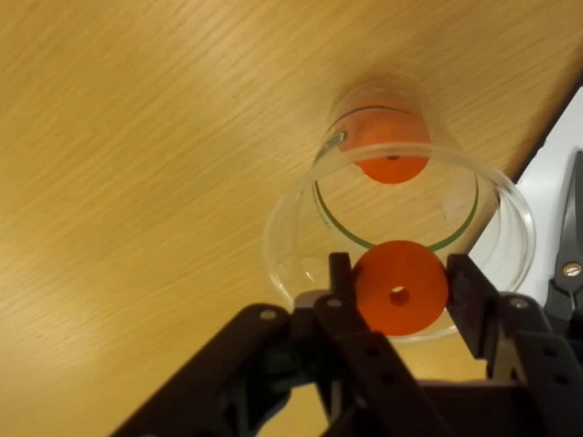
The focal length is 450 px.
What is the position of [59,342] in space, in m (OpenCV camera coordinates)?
(-0.206, 0.111, 0.409)

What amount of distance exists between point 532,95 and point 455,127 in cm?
4.0

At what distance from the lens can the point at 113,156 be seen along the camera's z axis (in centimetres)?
27.5

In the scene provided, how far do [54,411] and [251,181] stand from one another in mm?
393

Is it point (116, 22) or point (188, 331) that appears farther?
point (188, 331)

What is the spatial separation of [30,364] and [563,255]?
46.4cm

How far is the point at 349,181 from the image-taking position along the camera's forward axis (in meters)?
0.265

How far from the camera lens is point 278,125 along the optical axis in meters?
0.248

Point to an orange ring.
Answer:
[379,267]

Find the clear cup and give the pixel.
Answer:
(520, 212)

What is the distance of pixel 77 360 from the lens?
42.3 cm

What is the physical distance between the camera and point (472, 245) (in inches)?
11.14

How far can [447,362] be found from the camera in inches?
14.28

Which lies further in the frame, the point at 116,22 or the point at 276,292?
the point at 276,292

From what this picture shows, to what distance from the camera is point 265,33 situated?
21.8 centimetres

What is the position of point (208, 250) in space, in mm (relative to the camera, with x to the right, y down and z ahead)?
(-57, 22, 314)

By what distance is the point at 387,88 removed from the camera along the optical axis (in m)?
0.224

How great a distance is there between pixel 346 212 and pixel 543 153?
0.378ft

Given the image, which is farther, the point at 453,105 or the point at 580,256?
the point at 580,256
